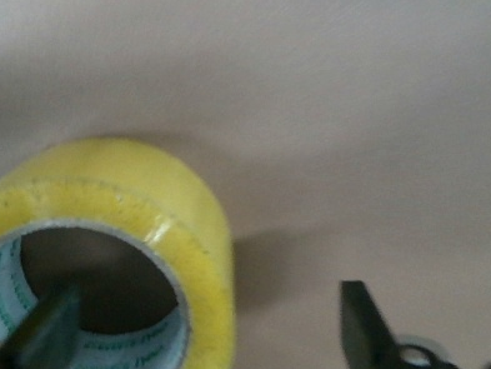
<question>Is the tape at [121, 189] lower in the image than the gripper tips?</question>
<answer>no</answer>
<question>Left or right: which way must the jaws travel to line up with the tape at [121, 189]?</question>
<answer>left</answer>
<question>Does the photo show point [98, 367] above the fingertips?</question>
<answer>no</answer>
